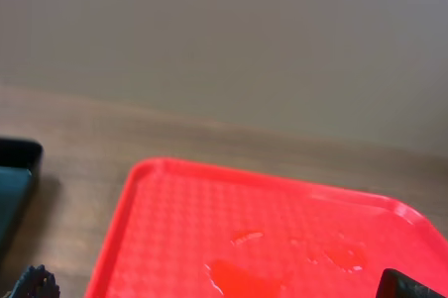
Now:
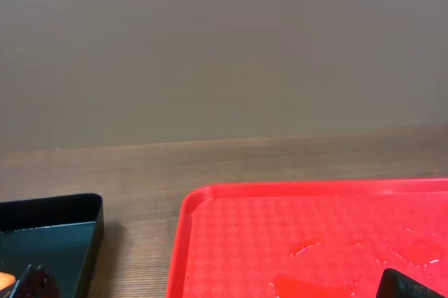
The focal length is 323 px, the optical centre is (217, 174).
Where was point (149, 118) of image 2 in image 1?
[108, 74]
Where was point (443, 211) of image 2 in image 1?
[372, 224]
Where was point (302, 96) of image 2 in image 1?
[269, 90]
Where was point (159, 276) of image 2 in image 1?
[92, 242]
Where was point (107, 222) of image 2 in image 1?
[44, 175]
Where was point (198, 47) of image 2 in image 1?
[177, 12]
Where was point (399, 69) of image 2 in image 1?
[361, 87]
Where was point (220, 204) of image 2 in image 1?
[169, 179]
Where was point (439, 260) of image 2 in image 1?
[362, 268]
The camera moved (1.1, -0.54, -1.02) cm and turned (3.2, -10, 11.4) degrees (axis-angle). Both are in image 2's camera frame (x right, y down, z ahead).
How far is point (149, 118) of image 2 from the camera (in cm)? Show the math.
In image 1: (108, 74)
Lens distortion: small
Corrected for the turn = (108, 74) rotated by (-3.2, 10, -11.4) degrees = (154, 114)
Disparity in x = 154 − 149 = 5 px, too small to triangulate
Depth ≈ 60.3 cm
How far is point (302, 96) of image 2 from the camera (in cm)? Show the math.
In image 1: (269, 90)
Lens distortion: small
Corrected for the turn = (269, 90) rotated by (-3.2, 10, -11.4) degrees = (311, 92)
Disparity in x = 311 − 302 = 9 px, too small to triangulate
Depth ≈ 59.8 cm
